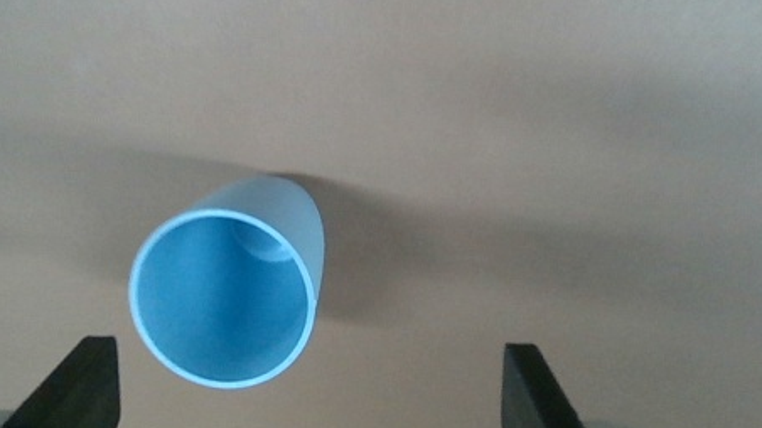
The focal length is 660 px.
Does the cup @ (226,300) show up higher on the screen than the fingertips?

yes

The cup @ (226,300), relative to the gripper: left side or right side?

left

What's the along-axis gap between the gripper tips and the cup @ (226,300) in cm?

16.5

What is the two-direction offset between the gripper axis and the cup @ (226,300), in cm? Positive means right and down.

(-5.4, 3.8)

